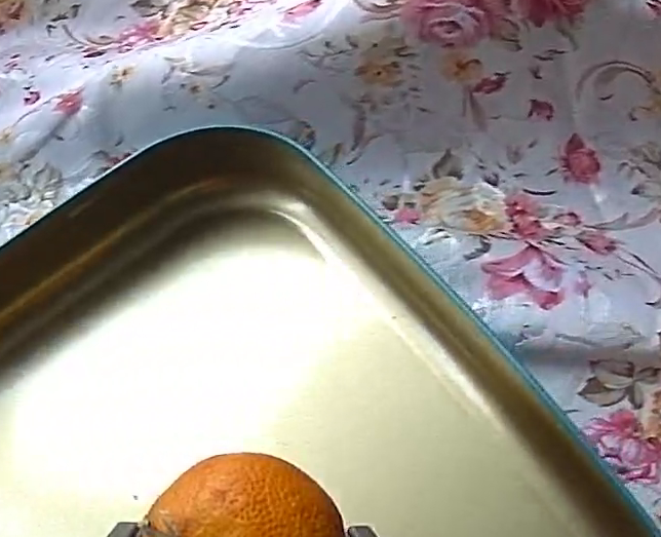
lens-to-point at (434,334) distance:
21.2 centimetres
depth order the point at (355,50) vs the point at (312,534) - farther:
the point at (355,50)
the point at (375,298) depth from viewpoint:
22.4 centimetres
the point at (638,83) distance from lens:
23.6 centimetres
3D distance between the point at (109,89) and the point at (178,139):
4.5 centimetres
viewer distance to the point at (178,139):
22.7 centimetres
